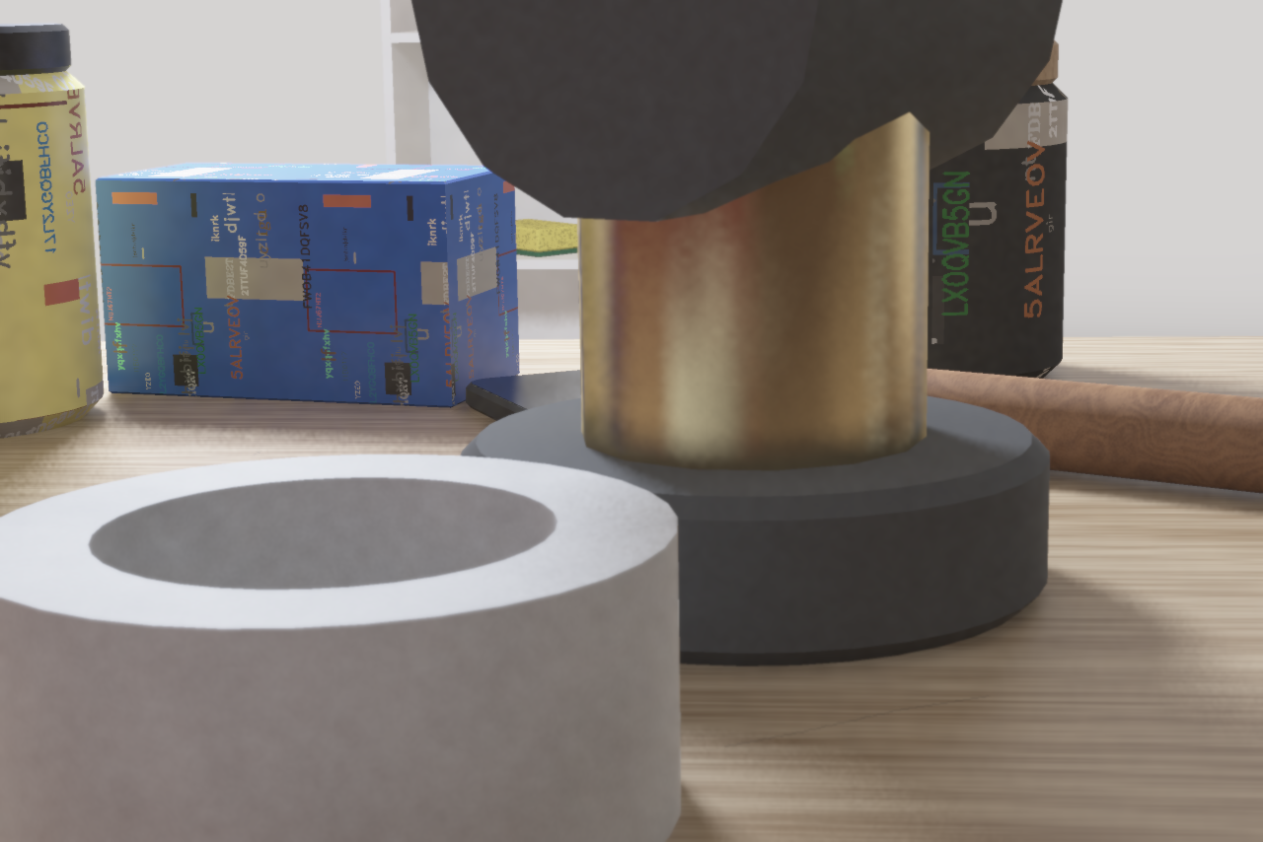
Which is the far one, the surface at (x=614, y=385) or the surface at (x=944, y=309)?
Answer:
the surface at (x=944, y=309)
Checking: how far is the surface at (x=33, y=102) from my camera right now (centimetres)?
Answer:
around 67.1 centimeters
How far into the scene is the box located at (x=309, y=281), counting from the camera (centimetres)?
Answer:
around 72.8 centimeters
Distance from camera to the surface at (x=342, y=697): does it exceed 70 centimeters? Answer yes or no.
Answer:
no
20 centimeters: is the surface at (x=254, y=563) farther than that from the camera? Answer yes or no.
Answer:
yes
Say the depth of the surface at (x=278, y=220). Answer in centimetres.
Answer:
around 72.7 centimeters
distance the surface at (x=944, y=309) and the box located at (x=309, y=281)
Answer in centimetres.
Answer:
around 20.9 centimeters
